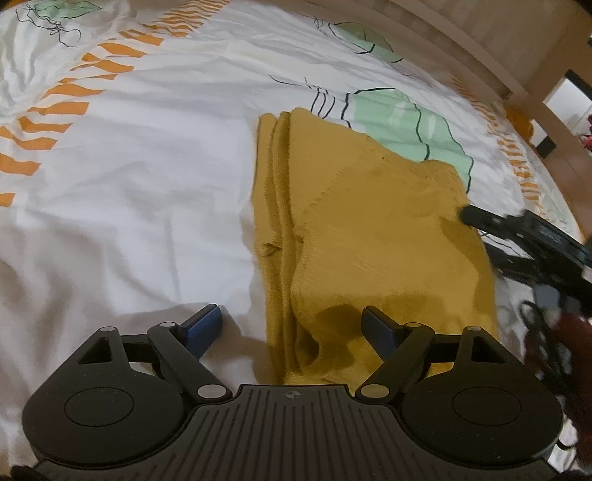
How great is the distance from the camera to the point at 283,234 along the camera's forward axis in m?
0.152

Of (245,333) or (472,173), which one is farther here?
(472,173)

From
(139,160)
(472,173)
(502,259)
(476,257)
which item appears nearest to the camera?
(139,160)

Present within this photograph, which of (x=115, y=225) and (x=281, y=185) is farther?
(x=281, y=185)

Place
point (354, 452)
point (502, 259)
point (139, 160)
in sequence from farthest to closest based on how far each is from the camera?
point (502, 259)
point (139, 160)
point (354, 452)

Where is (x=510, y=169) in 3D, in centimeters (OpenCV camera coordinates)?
(49.7, -16.8, 47.9)

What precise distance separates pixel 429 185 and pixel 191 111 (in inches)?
8.31

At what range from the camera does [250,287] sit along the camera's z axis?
0.142 metres

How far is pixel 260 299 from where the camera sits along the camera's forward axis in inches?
5.51

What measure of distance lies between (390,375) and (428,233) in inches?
5.74

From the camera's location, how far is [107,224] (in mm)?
126

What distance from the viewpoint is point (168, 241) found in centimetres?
13.7

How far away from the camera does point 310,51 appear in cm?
38.9

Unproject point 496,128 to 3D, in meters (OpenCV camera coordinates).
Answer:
(0.581, -0.326, 0.591)

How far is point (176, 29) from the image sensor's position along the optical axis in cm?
30.5

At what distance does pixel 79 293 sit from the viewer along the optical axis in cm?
10.1

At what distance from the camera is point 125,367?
62mm

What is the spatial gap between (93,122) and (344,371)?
0.817 feet

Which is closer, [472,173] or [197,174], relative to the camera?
[197,174]

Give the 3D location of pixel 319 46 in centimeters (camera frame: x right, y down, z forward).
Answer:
(4.5, -36.2, 42.1)

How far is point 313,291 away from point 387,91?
0.378 metres

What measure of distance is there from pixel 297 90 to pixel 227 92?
0.289 feet

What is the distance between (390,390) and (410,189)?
181mm
